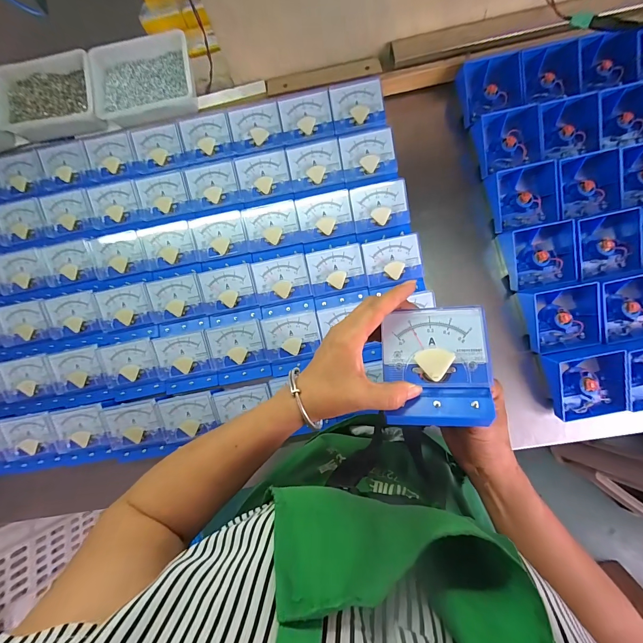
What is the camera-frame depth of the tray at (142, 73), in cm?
54.5
